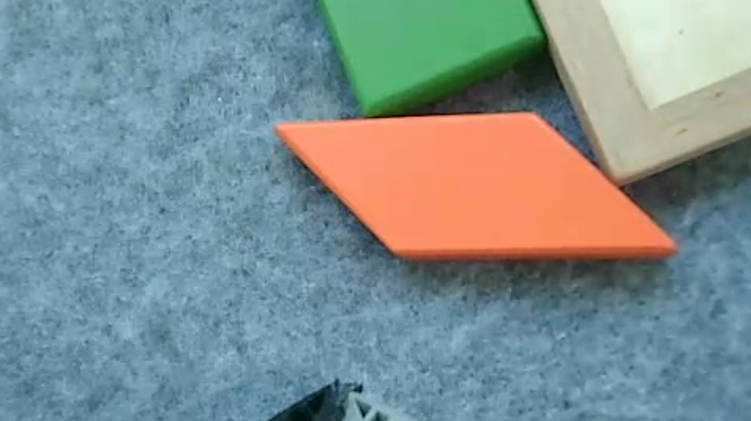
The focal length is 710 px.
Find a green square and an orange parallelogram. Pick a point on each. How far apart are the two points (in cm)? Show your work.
Green square: at (425, 0), depth ≈ 12.8 cm
Orange parallelogram: at (488, 185), depth ≈ 12.4 cm
Offset across the image ≈ 3.5 cm
Depth offset = 12.8 − 12.4 = 0.4 cm
Total distance = √(offset across the image² + depth offset²) = √(3.5² + 0.4²) = 3.5 cm
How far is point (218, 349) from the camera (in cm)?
14.3
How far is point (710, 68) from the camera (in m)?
0.12
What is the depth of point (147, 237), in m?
0.15
